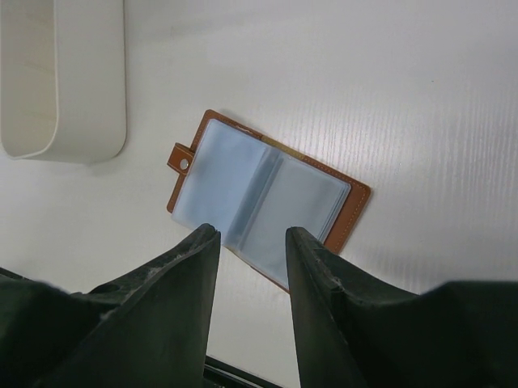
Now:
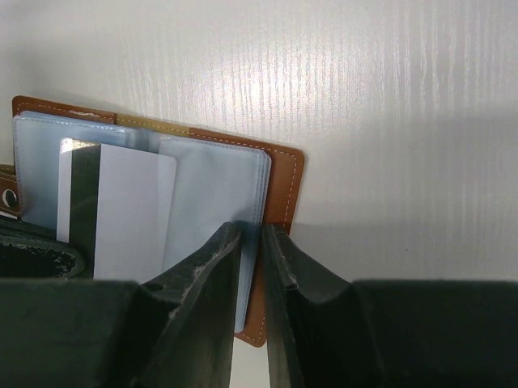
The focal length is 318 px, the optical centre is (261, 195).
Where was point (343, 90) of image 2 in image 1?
[403, 154]
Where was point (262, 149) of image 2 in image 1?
[346, 181]
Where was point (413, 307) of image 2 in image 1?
on the gripper
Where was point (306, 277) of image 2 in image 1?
on the gripper
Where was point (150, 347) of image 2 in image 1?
on the gripper
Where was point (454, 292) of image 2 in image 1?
on the gripper
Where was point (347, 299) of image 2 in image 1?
on the gripper
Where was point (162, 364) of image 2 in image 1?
on the gripper
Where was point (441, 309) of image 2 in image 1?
on the gripper
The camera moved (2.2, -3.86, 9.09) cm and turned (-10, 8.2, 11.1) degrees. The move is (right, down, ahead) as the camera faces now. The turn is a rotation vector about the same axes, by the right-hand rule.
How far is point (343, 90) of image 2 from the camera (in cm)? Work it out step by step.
Same point in image 1: (403, 154)
Lens distortion: small
Corrected for the turn = (403, 154) rotated by (10, -8.2, -11.1) degrees = (341, 77)
Parallax in y = 77 - 90 = -13 px
Pixels from centre = 77 - 195 = -118 px
Depth = (focal length × move down - pixels from centre × move ahead) / parallax = (318 × (-3.86) - (-118) × 9.09) / (-13) = (-1227.48 - (-1072.62)) / (-13) = -154.86 / (-13) = 11.9 cm
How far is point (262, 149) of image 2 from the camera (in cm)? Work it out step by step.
Same point in image 1: (346, 181)
Lens distortion: small
Corrected for the turn = (346, 181) rotated by (10, -8.2, -11.1) degrees = (291, 114)
Parallax in y = 114 - 149 = -35 px
Pixels from centre = 114 - 195 = -81 px
Depth = (focal length × move down - pixels from centre × move ahead) / parallax = (318 × (-3.86) - (-81) × 9.09) / (-35) = (-1227.48 - (-736.29)) / (-35) = -491.19 / (-35) = 14.0 cm
